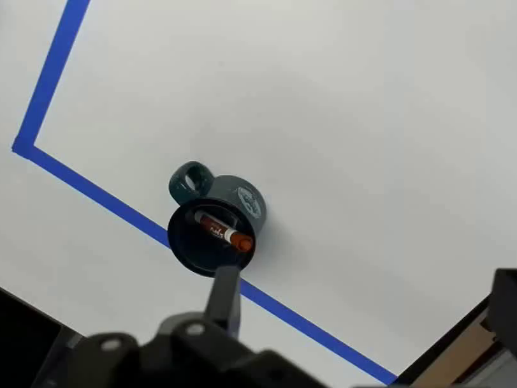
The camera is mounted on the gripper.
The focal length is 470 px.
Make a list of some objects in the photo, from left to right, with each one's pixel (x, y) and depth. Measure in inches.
- dark green mug: [233, 201], 20.8 in
- orange marker: [242, 242], 20.4 in

